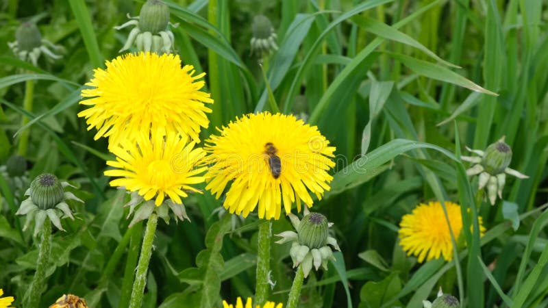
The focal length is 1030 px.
The camera is separated from the dandelion bud at pixel (x=263, y=35) by 53 centimetres.
From the dandelion bud at pixel (x=263, y=35) to the broad green leaf at pixel (x=375, y=162) it is 14 centimetres.
The estimated distance from the green flower stem at pixel (x=263, y=263) to the point at (x=135, y=105) is 8 centimetres.
The z-distance from the camera to the green flower stem at pixel (x=263, y=263) is 40 centimetres.
